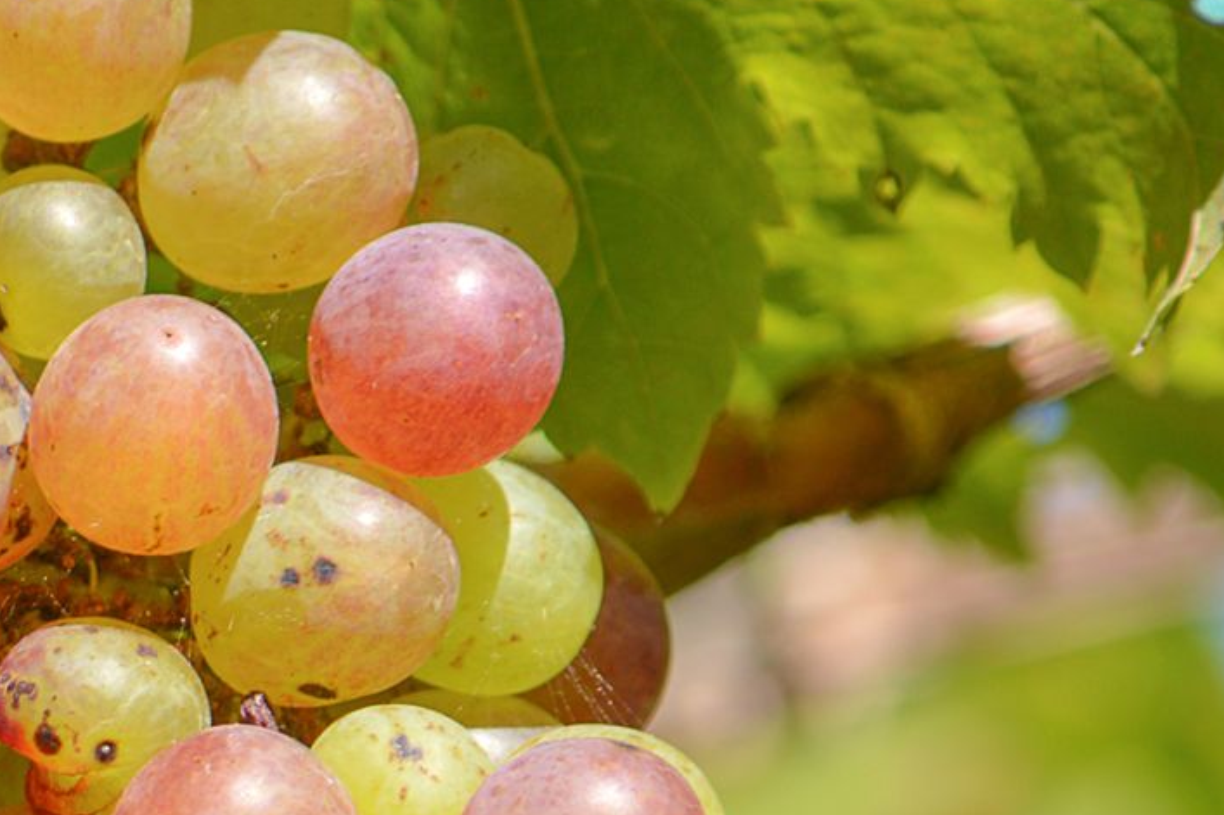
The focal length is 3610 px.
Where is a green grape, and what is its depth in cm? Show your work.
Pixel: (276, 161)
Opposite edges: (148, 229), (400, 94)
Size in the image = √((400 − 148)² + (229 − 94)²) = 286 px
True size ≈ 2.0 cm
Depth = focal length × true size ÷ size in the image = 3610 × 2.0 ÷ 286 = 25.2 cm
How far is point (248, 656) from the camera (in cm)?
24.5
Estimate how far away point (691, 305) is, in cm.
29.7
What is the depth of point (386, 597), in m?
0.243
